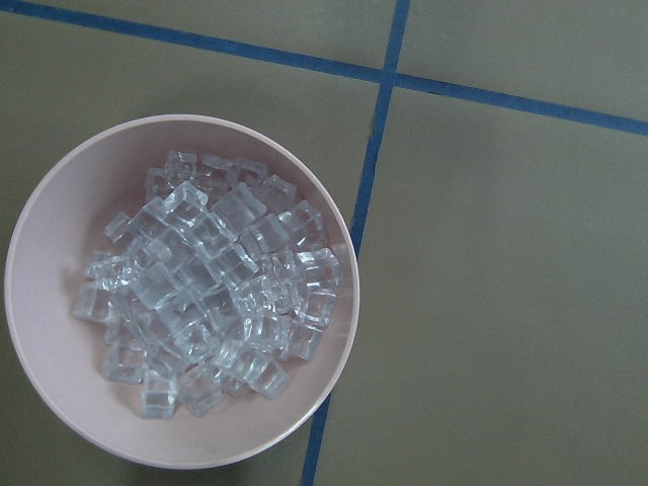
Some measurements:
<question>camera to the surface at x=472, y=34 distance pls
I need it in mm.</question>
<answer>about 351 mm</answer>
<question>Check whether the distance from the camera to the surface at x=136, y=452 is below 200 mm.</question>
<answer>no</answer>
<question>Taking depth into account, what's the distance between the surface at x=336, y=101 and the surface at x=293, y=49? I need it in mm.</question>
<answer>about 51 mm</answer>
